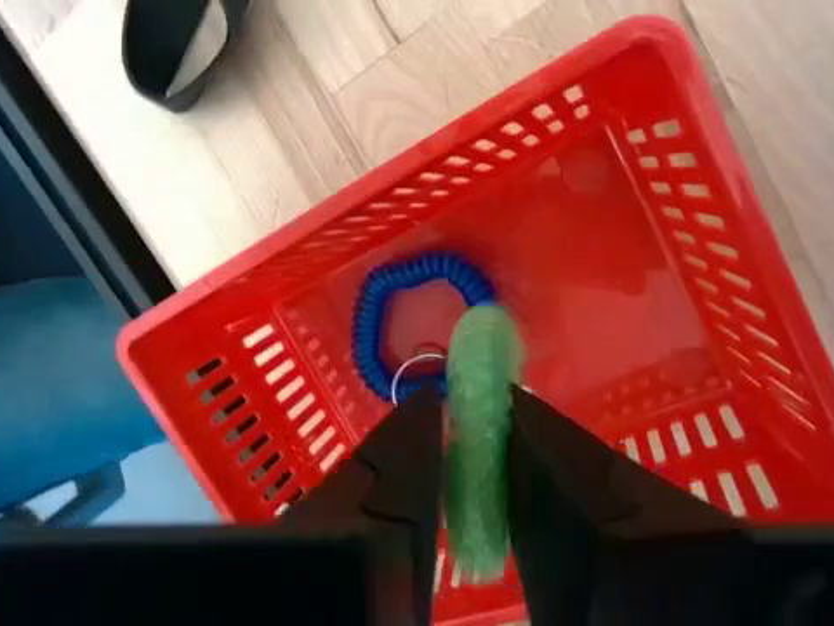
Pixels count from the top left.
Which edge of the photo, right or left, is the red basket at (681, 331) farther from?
left

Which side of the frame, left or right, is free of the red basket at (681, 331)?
left

